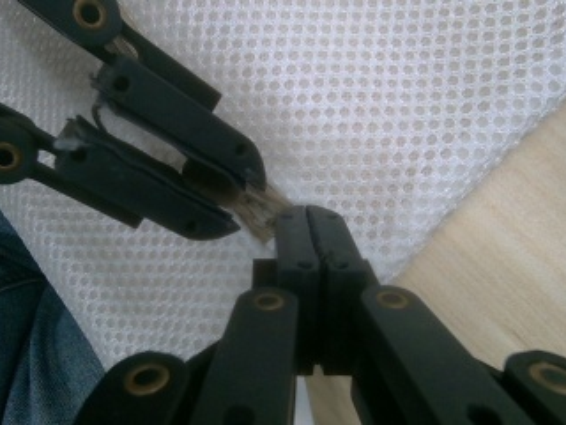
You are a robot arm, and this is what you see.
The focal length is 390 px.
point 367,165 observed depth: 10.8 centimeters.
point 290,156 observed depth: 11.1 centimeters.
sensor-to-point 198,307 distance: 10.4 centimeters.
